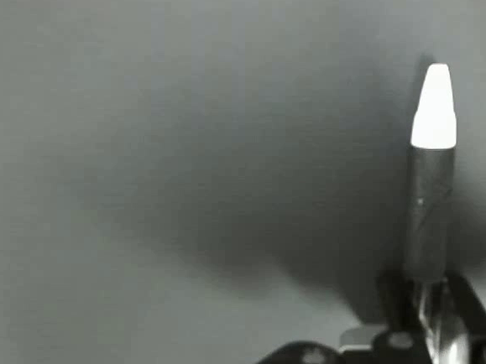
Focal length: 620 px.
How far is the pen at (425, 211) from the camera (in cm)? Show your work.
Actual size ≈ 1.1 cm
Opposite edges: (407, 210), (450, 213)
Apparent size = √((450 − 407)² + (213 − 210)²) = 43 px
Depth = focal length × actual size ÷ apparent size = 620 × 1.1 ÷ 43 = 15.9 cm
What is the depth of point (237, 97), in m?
0.155
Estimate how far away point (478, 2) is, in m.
0.149
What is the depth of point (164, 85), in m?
0.154
